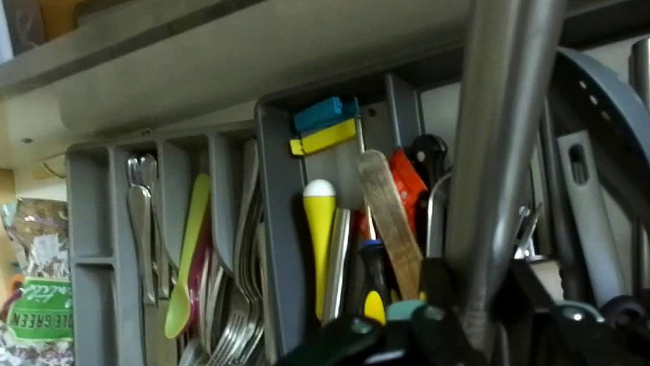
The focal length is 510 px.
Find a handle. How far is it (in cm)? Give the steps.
Pixel: (138, 193)
Endpoints: (138, 185), (144, 303)
Size in the image = √((144 - 138)² + (303 - 185)²) = 118 px
True size ≈ 12.0 cm
Depth = focal length × true size / size in the image = 510 × 12.0 / 118 = 51.9 cm
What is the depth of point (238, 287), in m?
0.468
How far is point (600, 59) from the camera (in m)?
0.343
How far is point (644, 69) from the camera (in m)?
0.318
